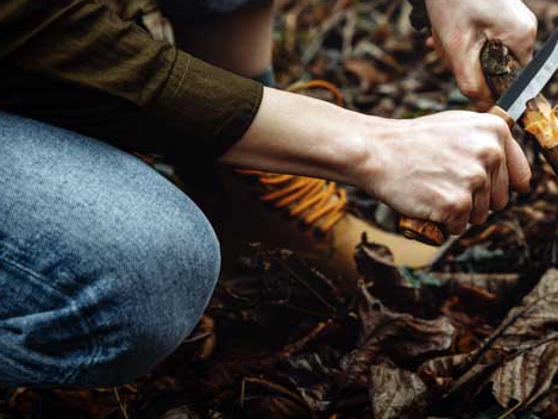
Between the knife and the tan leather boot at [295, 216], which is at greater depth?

The tan leather boot

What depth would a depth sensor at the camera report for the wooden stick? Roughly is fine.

83 cm

